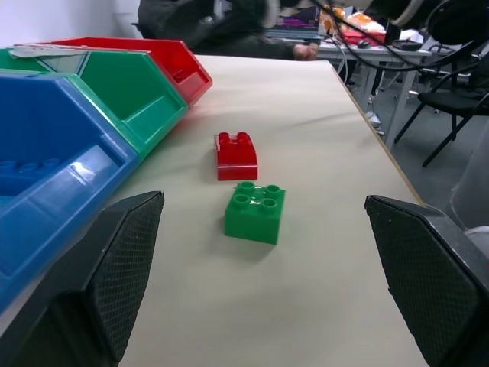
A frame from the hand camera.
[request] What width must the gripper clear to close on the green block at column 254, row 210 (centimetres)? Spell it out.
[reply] three centimetres
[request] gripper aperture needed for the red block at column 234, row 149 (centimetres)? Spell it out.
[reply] three centimetres
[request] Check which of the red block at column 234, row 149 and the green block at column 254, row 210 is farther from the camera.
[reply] the red block
